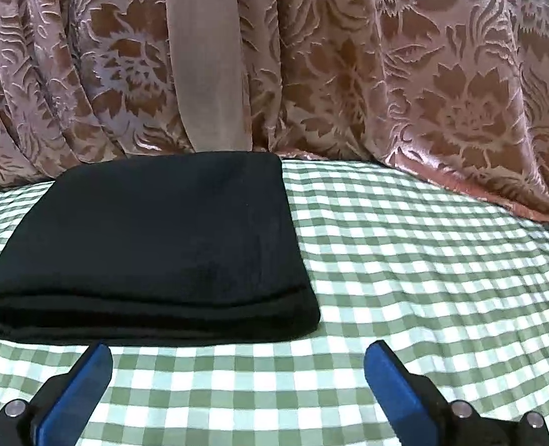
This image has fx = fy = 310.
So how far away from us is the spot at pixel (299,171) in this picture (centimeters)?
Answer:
Approximately 43.8 centimeters.
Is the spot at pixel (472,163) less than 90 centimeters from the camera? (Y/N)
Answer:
Y
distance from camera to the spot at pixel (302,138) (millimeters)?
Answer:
Its depth is about 487 millimeters.
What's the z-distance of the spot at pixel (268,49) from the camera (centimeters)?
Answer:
Its depth is about 35.6 centimeters.
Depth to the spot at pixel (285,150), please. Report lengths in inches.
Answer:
Maybe 19.2 inches.
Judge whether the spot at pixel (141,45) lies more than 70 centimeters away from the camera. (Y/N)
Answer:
N
